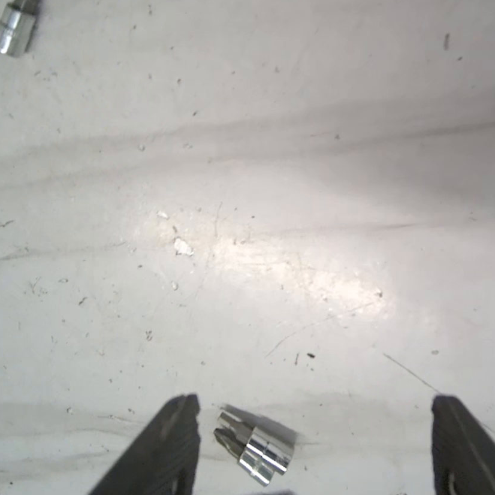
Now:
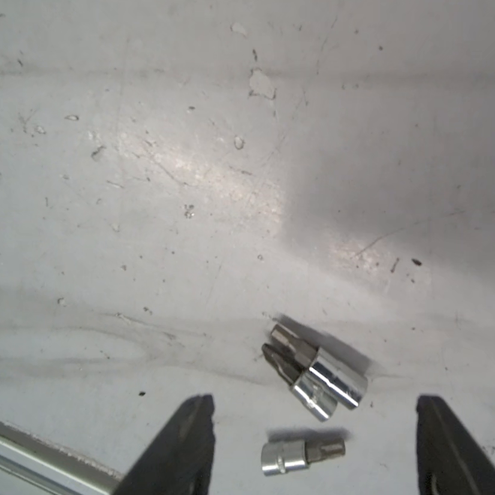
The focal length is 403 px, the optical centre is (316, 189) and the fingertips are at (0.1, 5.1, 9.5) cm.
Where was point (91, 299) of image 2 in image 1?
[90, 406]
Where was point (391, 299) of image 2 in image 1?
[300, 385]
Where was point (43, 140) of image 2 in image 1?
[46, 297]
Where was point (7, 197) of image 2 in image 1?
[25, 338]
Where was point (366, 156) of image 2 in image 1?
[260, 286]
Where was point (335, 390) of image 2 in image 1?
[267, 460]
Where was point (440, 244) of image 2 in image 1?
[324, 341]
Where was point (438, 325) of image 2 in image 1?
[338, 400]
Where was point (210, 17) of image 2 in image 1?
[143, 209]
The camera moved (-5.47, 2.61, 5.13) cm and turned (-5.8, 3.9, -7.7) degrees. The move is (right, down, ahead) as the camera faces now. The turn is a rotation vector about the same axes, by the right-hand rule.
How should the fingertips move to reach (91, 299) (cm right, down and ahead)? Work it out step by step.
Same point in image 1: (90, 406)
Lens distortion: small
Corrected for the turn = (90, 406) rotated by (5.8, -3.9, 7.7) degrees = (39, 331)
Shift in x = 39 - 91 = -52 px
Pixels from centre = 39 - 316 = -277 px
Depth = (focal length × move right - pixels from centre × move ahead) / shift = (403 × (-5.47) - (-277) × 5.13) / (-52) = (-2204.41 - (-1421.01)) / (-52) = -783.4 / (-52) = 15.1 cm
Right of the camera ≈ -8.5 cm
Down from the camera ≈ 3.8 cm
From the fingertips = (right, down, depth) - fingertips = (-8.5, 3.8, 15.1) - (0.1, 5.1, 9.5) = (-8.6, -1.3, 5.6) cm
Between the fingers? no
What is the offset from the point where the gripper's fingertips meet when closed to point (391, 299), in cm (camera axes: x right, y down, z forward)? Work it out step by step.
Same point in image 1: (300, 385)
Lens distortion: small
Corrected for the turn = (300, 385) rotated by (5.8, -3.9, 7.7) degrees = (251, 333)
Shift in x = 251 - 391 = -140 px
Pixels from centre = 251 - 316 = -65 px
Depth = (focal length × move right - pixels from centre × move ahead) / shift = (403 × (-5.47) - (-65) × 5.13) / (-140) = (-2204.41 - (-333.45)) / (-140) = -1870.96 / (-140) = 13.4 cm
Right of the camera ≈ 2.5 cm
Down from the camera ≈ 3.4 cm
From the fingertips = (right, down, depth) - fingertips = (2.5, 3.4, 13.4) - (0.1, 5.1, 9.5) = (2.4, -1.7, 3.9) cm
Between the fingers? no
